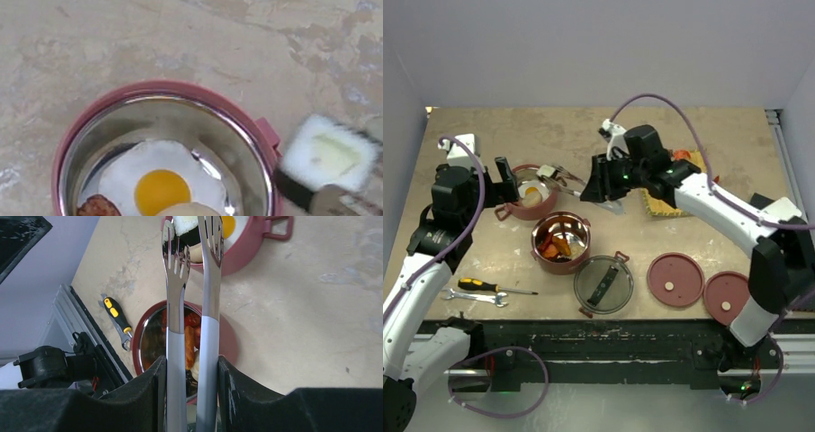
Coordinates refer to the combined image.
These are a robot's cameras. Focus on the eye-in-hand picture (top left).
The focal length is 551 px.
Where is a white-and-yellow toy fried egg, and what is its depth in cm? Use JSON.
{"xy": [160, 192], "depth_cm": 38.5}
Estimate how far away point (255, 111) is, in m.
0.444
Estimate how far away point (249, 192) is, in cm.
38.1
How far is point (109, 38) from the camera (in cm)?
44.2
